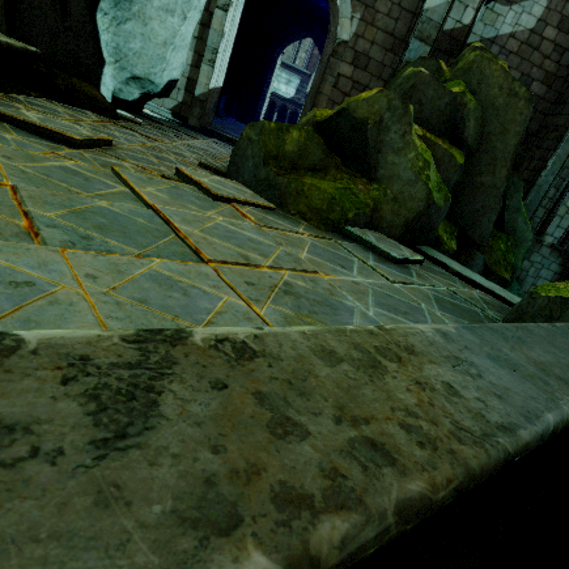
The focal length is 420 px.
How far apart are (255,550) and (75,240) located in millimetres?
2869

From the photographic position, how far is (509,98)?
32.0ft

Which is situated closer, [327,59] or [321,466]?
[321,466]

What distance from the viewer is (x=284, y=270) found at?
13.1ft

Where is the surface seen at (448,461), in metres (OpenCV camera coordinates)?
(0.42, 0.45, 0.99)

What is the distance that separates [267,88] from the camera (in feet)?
74.7

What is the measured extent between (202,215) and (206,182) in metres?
1.38

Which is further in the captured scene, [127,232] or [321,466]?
[127,232]

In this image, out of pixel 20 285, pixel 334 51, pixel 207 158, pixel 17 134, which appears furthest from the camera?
pixel 334 51

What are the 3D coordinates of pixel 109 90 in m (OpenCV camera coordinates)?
(-3.71, -4.07, 9.93)

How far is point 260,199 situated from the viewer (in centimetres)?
619

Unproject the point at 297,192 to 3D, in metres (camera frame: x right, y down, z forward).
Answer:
(0.23, -1.36, 6.63)

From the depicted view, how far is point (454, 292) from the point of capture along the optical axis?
5880 mm

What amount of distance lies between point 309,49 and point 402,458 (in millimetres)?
38992

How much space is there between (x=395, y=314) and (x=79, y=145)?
4446mm

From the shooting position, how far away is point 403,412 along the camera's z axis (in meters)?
1.14

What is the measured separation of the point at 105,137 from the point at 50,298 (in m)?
4.81

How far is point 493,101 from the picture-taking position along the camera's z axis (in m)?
9.72

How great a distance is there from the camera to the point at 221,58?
1243cm

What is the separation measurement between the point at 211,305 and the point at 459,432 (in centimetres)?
196

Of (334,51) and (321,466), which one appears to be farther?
(334,51)

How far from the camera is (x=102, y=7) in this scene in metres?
9.18

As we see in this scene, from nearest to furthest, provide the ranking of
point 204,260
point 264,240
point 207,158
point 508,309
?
point 204,260 → point 264,240 → point 508,309 → point 207,158
